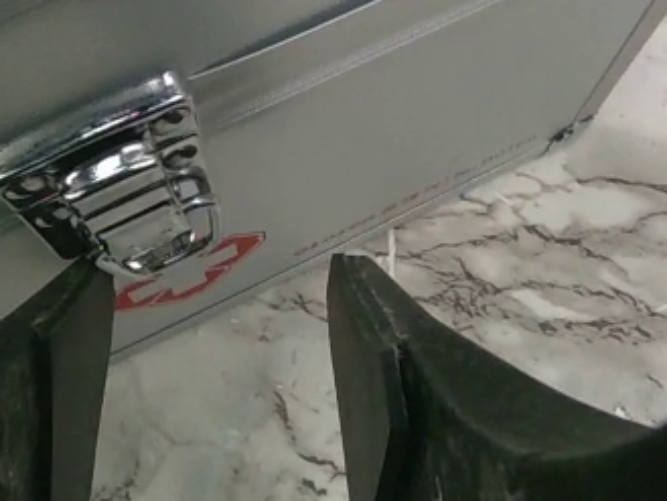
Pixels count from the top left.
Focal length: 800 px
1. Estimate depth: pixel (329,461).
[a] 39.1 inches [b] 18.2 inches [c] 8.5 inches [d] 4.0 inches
c
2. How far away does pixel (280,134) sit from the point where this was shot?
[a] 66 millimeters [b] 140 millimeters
b
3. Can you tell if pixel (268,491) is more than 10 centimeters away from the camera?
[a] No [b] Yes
b
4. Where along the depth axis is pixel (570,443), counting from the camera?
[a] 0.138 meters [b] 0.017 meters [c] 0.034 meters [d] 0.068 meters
d
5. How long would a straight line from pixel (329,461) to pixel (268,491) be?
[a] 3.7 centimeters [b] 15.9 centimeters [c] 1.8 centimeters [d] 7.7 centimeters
c
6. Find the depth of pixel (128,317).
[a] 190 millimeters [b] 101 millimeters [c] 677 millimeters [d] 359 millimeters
a
